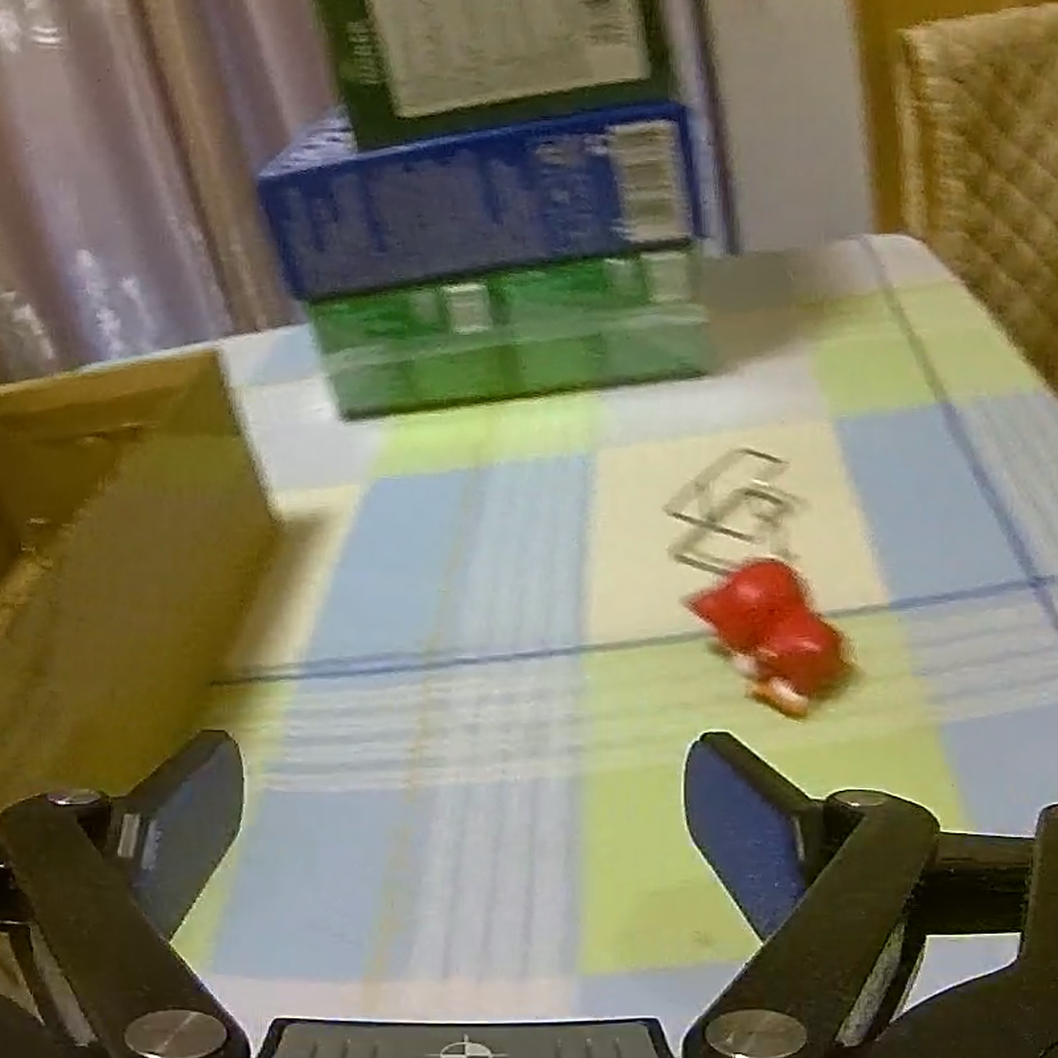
Turning the image 90 degrees clockwise, in which half would the red figurine near column 765, row 622 land, bottom or top? -> Bottom.
Would rotating the camera to the left push the cardboard box near column 15, row 610 further from the centre of view? -> No.
Sliding the red figurine near column 765, row 622 straight sideways out of the frame, which way is the shorter trip, right or left? -> Right.
